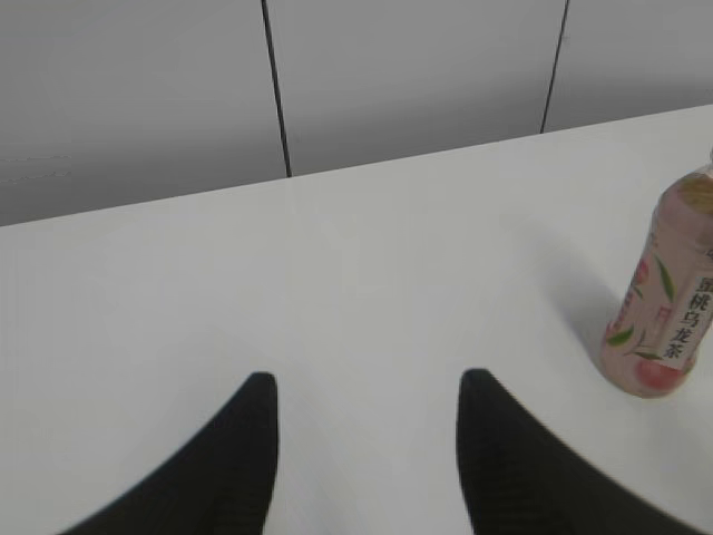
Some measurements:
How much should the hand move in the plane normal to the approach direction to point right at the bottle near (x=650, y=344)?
20.5 centimetres to the right and 12.9 centimetres down

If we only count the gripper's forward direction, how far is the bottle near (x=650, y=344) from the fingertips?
About 24.6 centimetres

